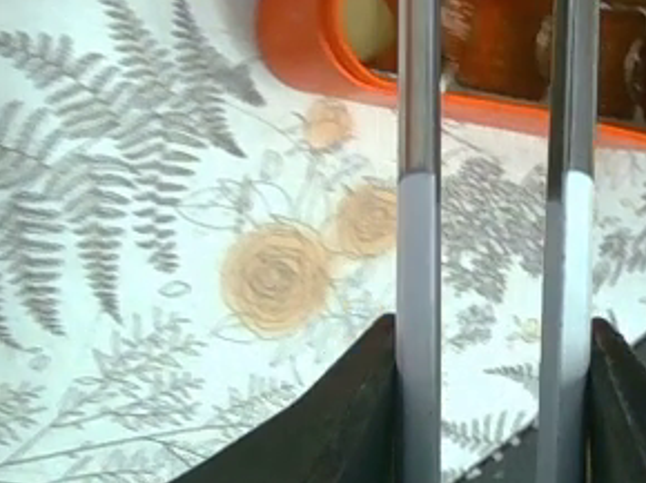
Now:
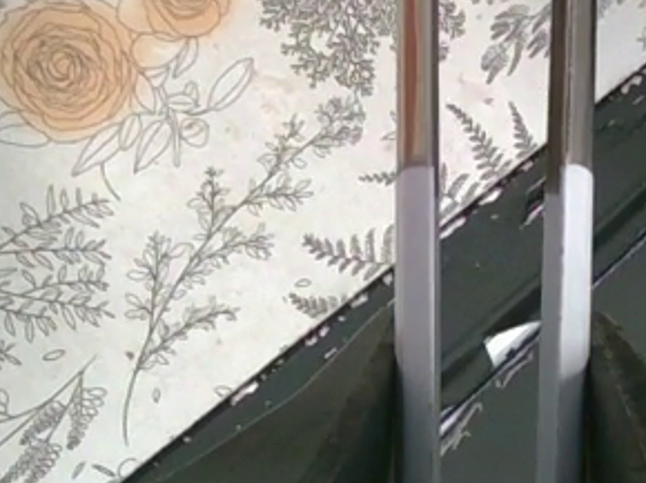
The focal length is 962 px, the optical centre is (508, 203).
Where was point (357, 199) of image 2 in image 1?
[480, 387]
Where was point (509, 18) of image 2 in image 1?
[614, 239]
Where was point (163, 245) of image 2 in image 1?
hidden
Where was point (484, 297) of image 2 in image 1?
hidden
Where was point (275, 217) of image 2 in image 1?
hidden
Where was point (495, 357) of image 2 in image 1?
out of view
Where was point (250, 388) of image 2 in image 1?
out of view
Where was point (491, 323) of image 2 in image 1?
out of view
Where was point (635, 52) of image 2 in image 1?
out of view
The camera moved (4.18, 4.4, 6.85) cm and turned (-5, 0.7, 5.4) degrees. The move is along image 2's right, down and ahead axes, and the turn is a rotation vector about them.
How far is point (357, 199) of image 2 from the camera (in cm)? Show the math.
In image 1: (480, 387)
Lens distortion: small
Without the rotation = (480, 387) rotated by (5, -0.7, -5.4) degrees = (482, 304)
Disparity in x = 482 - 357 = 125 px
Pixels from centre = 482 - 508 = -26 px
Depth = (focal length * move right - pixels from centre * move ahead) / disparity = (962 * 4.18 - (-26) * 6.85) / 125 = (4021.16 - (-178.1)) / 125 = 4199.26 / 125 = 33.6 cm
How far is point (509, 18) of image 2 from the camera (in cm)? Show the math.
In image 1: (614, 239)
Lens distortion: small
Without the rotation = (614, 239) rotated by (5, -0.7, -5.4) degrees = (601, 146)
Disparity in y = 146 - 18 = 128 px
Pixels from centre = 146 - 203 = -57 px
Depth = (focal length * move down - pixels from centre * move ahead) / disparity = (962 * 4.4 - (-57) * 6.85) / 128 = (4232.8 - (-390.45)) / 128 = 4623.25 / 128 = 36.1 cm
